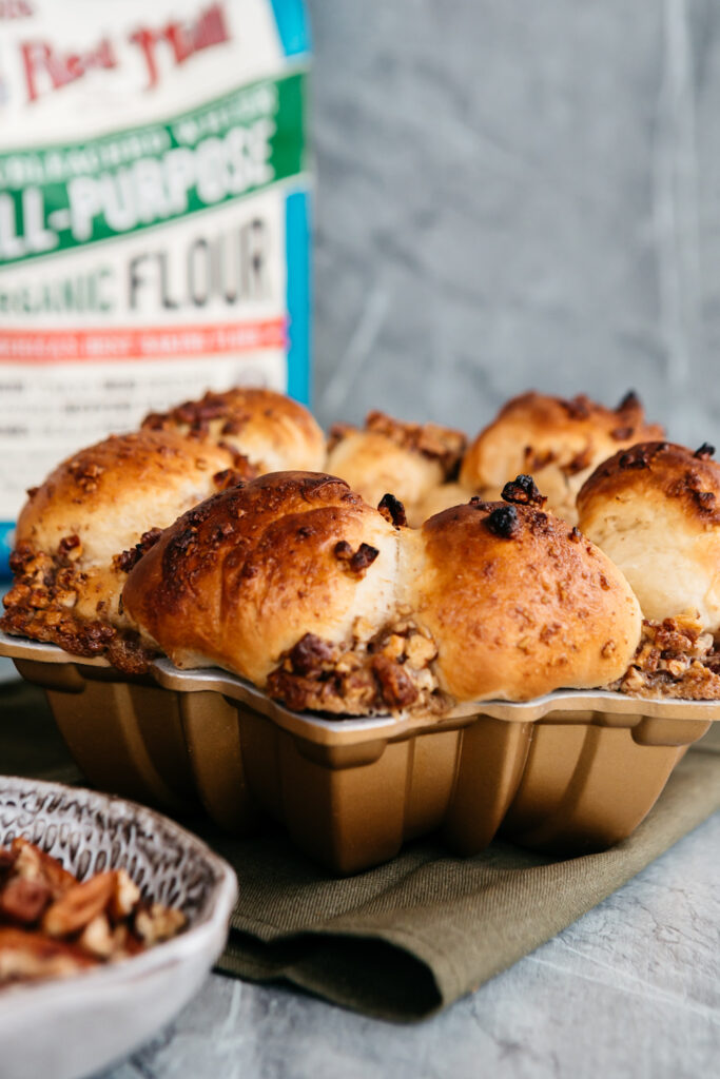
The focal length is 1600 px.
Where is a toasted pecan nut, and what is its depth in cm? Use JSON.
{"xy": [80, 905], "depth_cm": 47.6}
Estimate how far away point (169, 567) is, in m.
0.566
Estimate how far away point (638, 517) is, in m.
0.614
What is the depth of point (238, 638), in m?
0.544
